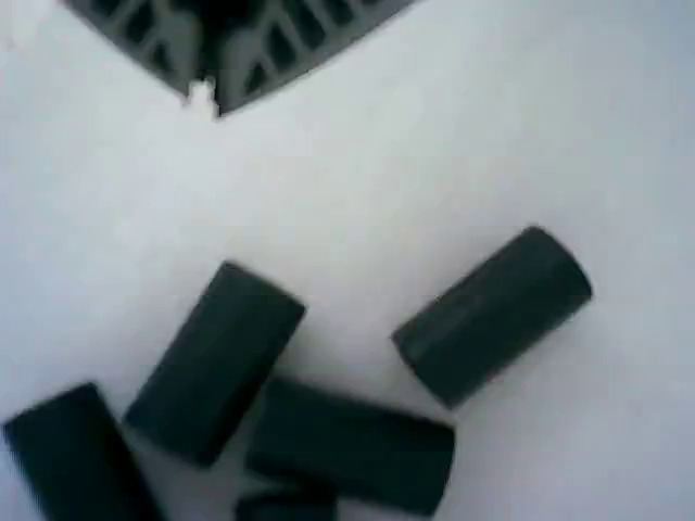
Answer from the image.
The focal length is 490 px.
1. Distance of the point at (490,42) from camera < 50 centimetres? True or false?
true
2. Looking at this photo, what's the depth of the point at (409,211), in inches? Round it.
9 inches
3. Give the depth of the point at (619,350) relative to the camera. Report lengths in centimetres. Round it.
23 centimetres
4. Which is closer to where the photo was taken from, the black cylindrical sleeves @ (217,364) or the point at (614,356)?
the black cylindrical sleeves @ (217,364)
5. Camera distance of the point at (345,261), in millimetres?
222 millimetres
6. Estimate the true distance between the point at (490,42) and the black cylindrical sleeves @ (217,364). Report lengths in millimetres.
183 millimetres
